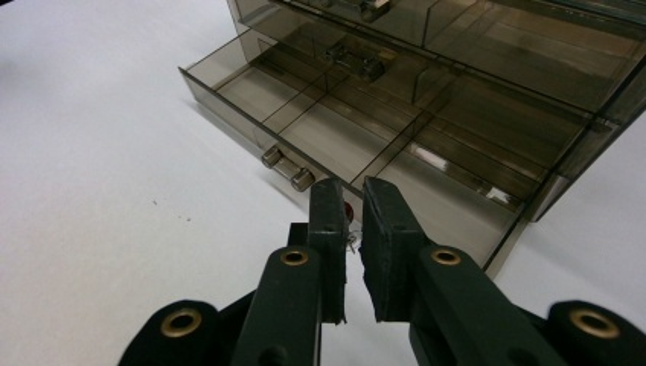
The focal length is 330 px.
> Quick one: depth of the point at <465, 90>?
Around 14.8 cm
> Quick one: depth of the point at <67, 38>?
Around 33.8 cm
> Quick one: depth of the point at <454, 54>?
Around 14.0 cm
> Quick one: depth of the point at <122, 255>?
Around 18.7 cm
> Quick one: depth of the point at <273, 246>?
Around 18.1 cm
